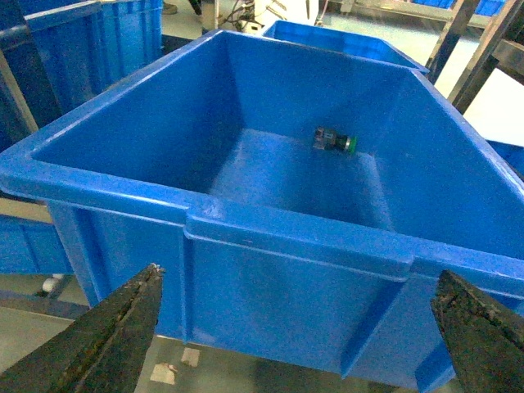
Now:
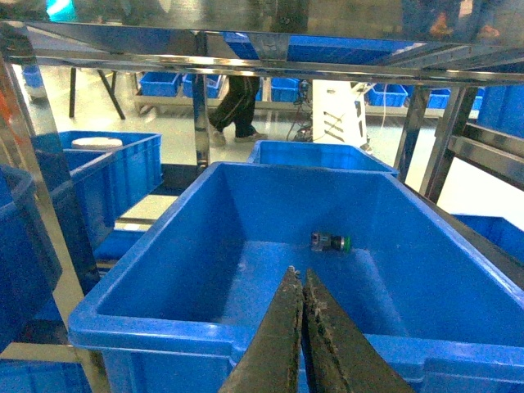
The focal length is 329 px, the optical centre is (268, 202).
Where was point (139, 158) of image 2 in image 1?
[134, 20]
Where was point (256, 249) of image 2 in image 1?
[253, 138]
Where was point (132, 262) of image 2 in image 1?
[89, 112]
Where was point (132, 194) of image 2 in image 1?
[125, 64]
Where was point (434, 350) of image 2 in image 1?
[426, 251]
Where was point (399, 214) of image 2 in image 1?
[419, 115]
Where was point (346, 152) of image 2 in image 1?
[373, 44]
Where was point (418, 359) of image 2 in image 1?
[406, 257]
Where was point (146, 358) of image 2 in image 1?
[95, 217]
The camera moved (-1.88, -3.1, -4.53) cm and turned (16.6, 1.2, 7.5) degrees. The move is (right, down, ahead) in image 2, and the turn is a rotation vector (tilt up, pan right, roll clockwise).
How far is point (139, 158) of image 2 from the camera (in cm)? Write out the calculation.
In image 1: (134, 20)
Lens distortion: small
With the camera's turn undone = (134, 20) rotated by (-16.6, -1.2, -7.5) degrees = (125, 146)
Shift in x = 125 - 139 = -14 px
Pixels from centre = 125 - 268 = -143 px
Depth = (focal length · move right - pixels from centre · move ahead) / shift = (329 · (-1.88) - (-143) · (-4.53)) / (-14) = (-618.52 - 647.79) / (-14) = -1266.31 / (-14) = 90.5 cm
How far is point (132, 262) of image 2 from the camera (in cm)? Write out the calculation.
In image 1: (89, 112)
Lens distortion: small
With the camera's turn undone = (89, 112) rotated by (-16.6, -1.2, -7.5) degrees = (81, 233)
Shift in x = 81 - 132 = -51 px
Pixels from centre = 81 - 268 = -187 px
Depth = (focal length · move right - pixels from centre · move ahead) / shift = (329 · (-1.88) - (-187) · (-4.53)) / (-51) = (-618.52 - 847.11) / (-51) = -1465.63 / (-51) = 28.7 cm
